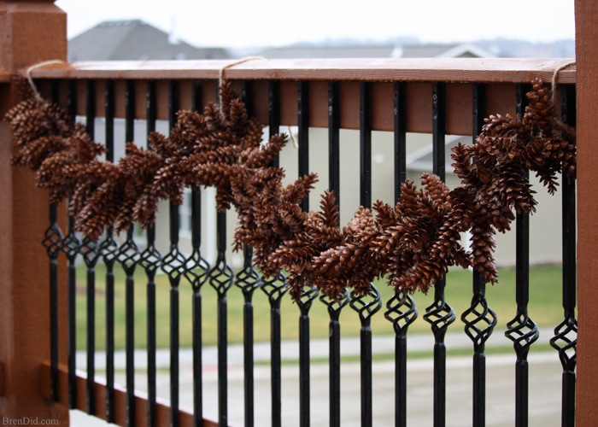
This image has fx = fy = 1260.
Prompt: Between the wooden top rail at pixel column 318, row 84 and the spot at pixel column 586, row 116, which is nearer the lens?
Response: Comparing the spot at pixel column 586, row 116 with the wooden top rail at pixel column 318, row 84, the nearer to the camera is the spot at pixel column 586, row 116.

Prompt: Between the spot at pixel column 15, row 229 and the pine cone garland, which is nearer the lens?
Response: Comparing the pine cone garland with the spot at pixel column 15, row 229, the nearer to the camera is the pine cone garland.

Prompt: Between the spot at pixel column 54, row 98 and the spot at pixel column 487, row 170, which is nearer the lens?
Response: Comparing the spot at pixel column 487, row 170 with the spot at pixel column 54, row 98, the nearer to the camera is the spot at pixel column 487, row 170.

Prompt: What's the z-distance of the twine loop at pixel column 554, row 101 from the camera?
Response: The camera is separated from the twine loop at pixel column 554, row 101 by 3.13 metres.

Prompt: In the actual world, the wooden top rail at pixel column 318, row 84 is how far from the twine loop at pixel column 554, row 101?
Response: distance from the wooden top rail at pixel column 318, row 84 to the twine loop at pixel column 554, row 101 is roughly 0.75 metres

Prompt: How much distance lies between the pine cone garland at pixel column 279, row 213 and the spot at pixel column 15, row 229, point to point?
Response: The Euclidean distance from the pine cone garland at pixel column 279, row 213 to the spot at pixel column 15, row 229 measures 1.26 metres.

